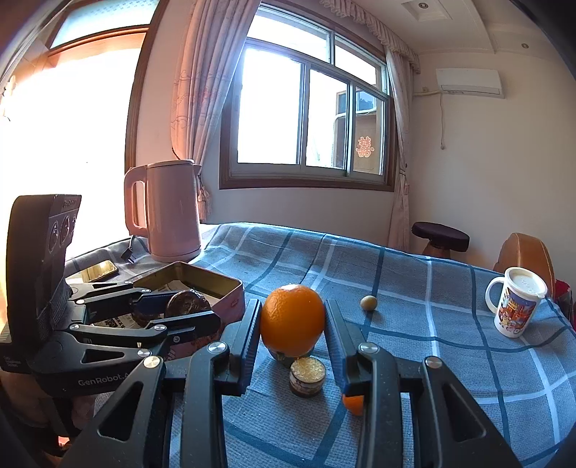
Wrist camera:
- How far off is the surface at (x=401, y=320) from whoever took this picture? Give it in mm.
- About 297 millimeters.
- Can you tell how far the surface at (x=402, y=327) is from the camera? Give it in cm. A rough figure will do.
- About 28 centimeters.
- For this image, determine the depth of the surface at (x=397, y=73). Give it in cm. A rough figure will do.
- About 154 centimeters.
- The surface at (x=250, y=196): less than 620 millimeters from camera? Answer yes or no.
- No.
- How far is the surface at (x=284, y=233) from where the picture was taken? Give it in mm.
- About 511 millimeters.
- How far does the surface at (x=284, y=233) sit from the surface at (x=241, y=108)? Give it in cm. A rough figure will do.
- About 112 centimeters.
